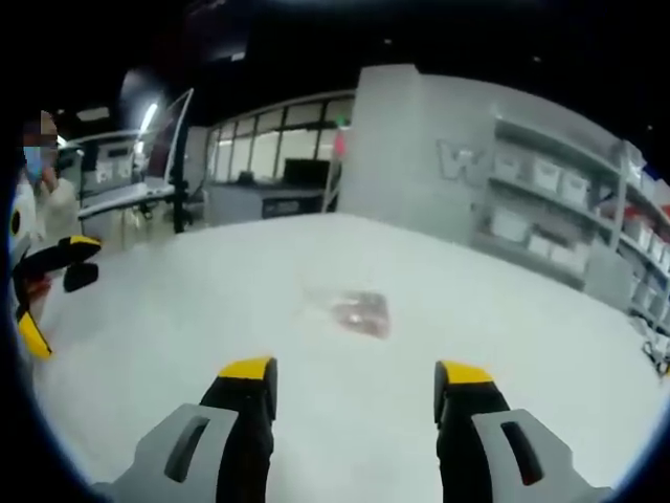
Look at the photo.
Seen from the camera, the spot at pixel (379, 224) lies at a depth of 1.032m.
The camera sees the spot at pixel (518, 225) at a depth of 1.558m.
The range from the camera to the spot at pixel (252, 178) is 2.385m.
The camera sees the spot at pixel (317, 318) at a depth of 0.281m.
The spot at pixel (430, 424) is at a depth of 0.144m.
